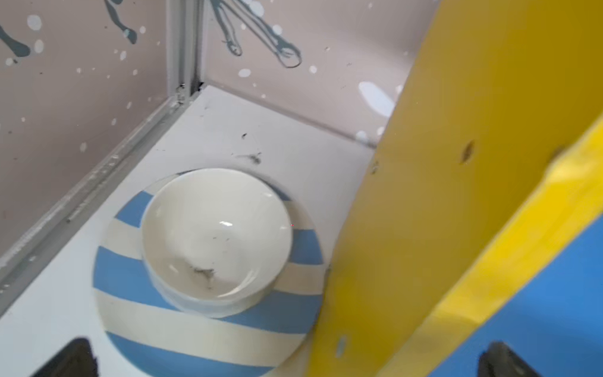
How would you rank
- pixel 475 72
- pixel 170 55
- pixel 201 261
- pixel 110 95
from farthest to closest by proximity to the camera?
pixel 170 55, pixel 110 95, pixel 201 261, pixel 475 72

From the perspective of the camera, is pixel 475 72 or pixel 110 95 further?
pixel 110 95

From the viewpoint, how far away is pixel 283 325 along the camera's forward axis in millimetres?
357

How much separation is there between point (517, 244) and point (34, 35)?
381 mm

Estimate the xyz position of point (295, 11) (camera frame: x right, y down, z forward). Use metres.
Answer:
(-0.007, -0.208, 0.476)

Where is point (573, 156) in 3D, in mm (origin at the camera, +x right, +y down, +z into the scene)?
(46, -5, 69)

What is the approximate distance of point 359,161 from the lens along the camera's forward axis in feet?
1.671

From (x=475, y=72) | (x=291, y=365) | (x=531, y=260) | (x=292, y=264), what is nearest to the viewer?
(x=531, y=260)

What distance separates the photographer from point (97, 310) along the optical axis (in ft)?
1.065

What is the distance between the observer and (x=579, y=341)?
0.242 meters

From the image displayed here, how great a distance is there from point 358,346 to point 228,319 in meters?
0.193

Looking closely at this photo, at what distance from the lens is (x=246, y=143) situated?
487 millimetres

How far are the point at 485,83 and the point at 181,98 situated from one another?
1.666 ft

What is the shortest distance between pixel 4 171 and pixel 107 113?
13.0 cm

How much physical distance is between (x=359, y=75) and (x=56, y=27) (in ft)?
1.111

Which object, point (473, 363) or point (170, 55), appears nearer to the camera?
point (473, 363)

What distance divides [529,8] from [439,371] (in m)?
0.170

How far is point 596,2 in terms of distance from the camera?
0.073m

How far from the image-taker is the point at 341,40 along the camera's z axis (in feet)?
1.589

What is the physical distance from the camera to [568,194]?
7.4 centimetres

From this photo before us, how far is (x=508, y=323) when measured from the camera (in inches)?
9.42

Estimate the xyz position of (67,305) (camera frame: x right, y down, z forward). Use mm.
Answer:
(-188, 85, 332)

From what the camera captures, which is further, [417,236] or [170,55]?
[170,55]
